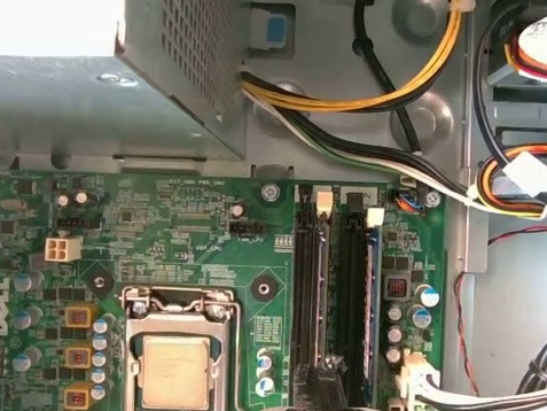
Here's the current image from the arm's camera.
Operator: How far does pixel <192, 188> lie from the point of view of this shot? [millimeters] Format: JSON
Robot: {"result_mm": 208}
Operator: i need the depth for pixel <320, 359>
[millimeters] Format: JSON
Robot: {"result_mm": 191}
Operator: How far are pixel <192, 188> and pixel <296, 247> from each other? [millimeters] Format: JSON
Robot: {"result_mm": 54}
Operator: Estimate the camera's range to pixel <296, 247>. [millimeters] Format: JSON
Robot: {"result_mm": 203}
